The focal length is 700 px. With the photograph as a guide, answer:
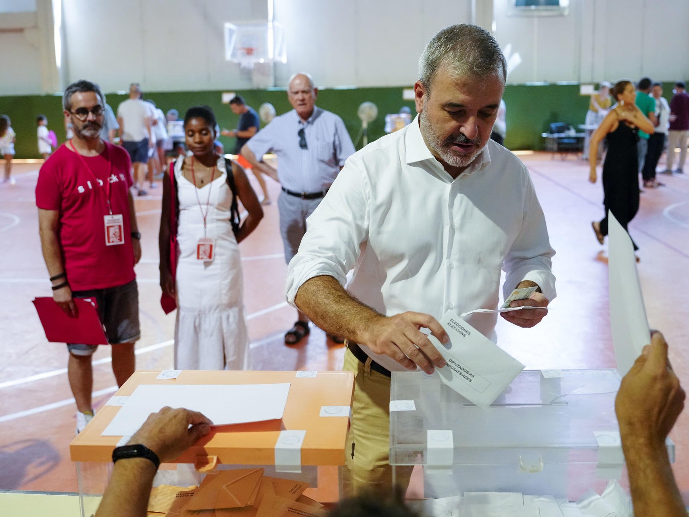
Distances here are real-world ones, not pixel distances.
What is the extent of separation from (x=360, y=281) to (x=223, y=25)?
818 inches

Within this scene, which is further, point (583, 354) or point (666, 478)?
point (583, 354)

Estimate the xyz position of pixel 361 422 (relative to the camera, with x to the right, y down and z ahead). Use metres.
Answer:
(0.06, 0.57, 2.45)

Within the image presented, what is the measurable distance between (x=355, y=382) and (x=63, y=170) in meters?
2.30

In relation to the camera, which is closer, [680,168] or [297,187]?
[297,187]

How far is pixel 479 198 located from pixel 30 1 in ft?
76.4

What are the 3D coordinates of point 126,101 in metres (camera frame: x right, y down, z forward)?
(-4.19, -3.02, 13.66)

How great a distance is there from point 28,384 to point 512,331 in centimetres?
376

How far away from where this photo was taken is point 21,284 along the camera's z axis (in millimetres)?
7623

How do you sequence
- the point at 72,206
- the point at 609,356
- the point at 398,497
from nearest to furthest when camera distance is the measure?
1. the point at 398,497
2. the point at 72,206
3. the point at 609,356

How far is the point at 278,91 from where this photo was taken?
21159mm

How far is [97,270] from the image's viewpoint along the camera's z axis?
3979mm

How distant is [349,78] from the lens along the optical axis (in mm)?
21814

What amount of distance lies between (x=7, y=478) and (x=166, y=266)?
1.42m

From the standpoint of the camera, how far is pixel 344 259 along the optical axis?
207 cm

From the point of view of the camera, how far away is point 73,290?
3.98m

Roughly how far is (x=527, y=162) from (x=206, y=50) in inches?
407

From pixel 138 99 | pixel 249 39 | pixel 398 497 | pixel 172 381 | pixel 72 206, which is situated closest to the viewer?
pixel 398 497

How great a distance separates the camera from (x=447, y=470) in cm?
153

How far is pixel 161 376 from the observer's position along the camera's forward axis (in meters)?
2.10

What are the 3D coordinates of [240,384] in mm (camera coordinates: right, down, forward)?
(-299, 362, 2023)

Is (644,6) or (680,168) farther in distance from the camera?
(644,6)

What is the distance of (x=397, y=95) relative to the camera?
21.3 m
